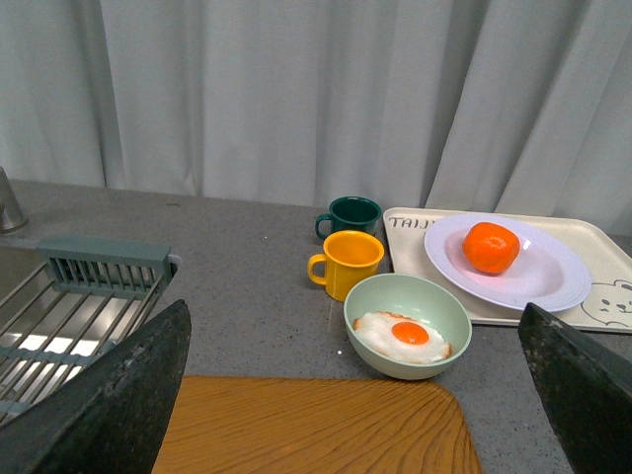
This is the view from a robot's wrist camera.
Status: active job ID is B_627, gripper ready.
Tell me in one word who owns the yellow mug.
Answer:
Unknown
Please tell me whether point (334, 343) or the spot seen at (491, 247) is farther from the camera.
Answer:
spot seen at (491, 247)
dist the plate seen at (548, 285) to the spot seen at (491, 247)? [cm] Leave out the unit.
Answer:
10.7
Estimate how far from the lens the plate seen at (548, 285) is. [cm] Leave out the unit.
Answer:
55.8
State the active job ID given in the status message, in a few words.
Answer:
Job ID B_627
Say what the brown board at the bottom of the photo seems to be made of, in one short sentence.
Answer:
It seems to be made of wood.
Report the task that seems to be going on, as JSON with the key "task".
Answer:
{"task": "moving or arranging toy food and dishes on a counter"}
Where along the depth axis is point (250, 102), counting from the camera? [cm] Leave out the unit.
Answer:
62.5
